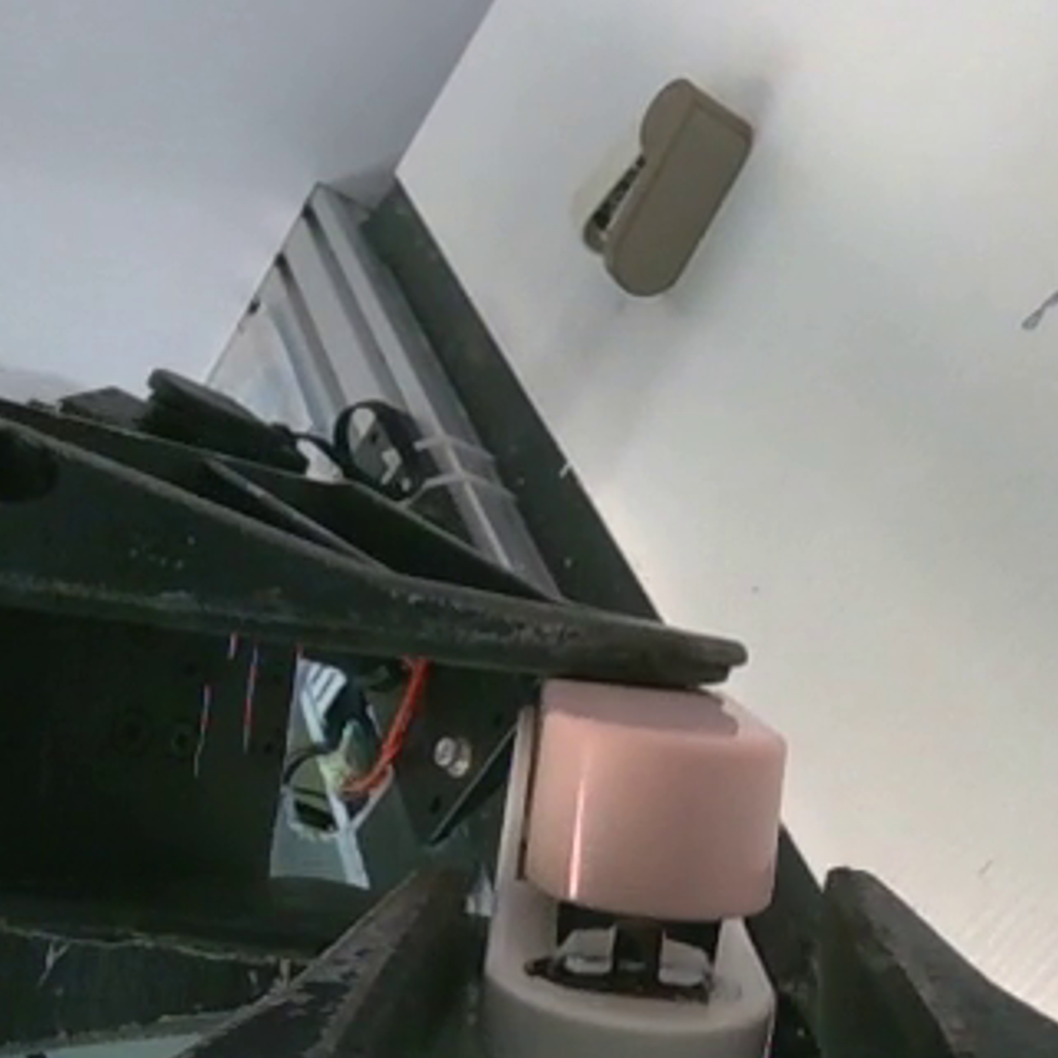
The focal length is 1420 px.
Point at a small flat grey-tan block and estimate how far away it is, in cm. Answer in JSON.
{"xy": [667, 182], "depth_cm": 45.2}
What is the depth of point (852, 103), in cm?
42.6
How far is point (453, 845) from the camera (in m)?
0.480
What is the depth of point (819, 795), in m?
0.369
